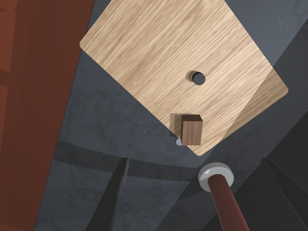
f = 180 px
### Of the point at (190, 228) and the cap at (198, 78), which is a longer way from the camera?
The point at (190, 228) is the farther one.

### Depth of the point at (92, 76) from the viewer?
The point at (92, 76) sits about 38.7cm away.

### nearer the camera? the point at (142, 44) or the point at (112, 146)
Pretty sure it's the point at (142, 44).

